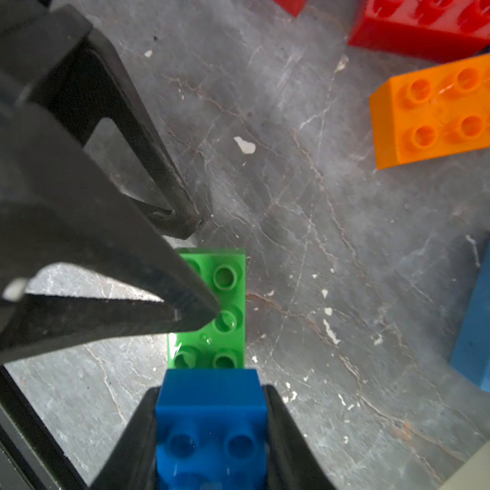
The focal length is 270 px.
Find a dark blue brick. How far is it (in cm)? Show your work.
Position in the image: (210, 410)
Edge pixels: (156, 429), (266, 429)
Apparent size = 266 - 156 = 110 px
True size: about 3.1 cm
Distance from the camera = focal length * true size / apparent size = 270 * 3.1 / 110 = 7.6 cm
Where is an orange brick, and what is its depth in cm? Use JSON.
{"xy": [455, 108], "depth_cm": 10.6}
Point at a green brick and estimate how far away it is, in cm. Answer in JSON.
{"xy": [213, 346], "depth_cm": 10.4}
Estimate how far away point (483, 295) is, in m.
0.124
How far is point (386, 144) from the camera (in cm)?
11.8
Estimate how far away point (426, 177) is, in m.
0.127
